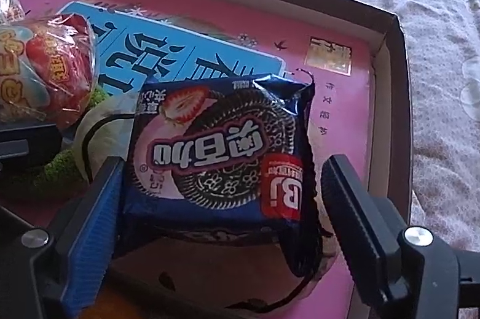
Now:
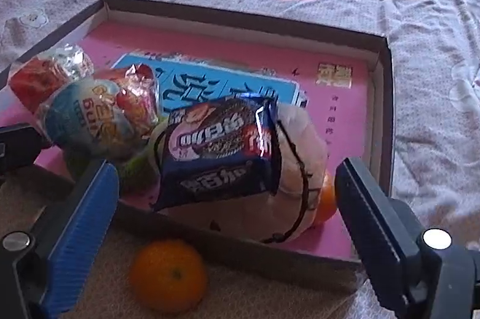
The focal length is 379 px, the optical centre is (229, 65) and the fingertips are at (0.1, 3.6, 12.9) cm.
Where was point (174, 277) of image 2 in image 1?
out of view
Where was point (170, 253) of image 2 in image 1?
[94, 312]
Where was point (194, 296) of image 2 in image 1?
out of view
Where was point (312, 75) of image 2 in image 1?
[302, 51]
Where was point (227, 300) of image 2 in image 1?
out of view
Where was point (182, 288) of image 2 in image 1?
out of view
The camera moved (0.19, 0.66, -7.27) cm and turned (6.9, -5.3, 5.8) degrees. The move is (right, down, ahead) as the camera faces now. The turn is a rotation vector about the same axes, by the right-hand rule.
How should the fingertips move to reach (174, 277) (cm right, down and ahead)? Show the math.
In image 1: out of view, so can't triangulate
Depth by eye ≈ 15.8 cm
Right of the camera ≈ -2.6 cm
Down from the camera ≈ 10.0 cm
From the fingertips = (right, down, depth) - fingertips = (-2.6, 10.0, 15.8) - (0.1, 3.6, 12.9) = (-2.7, 6.4, 2.9) cm
Would closing now pinch that exact spot? no
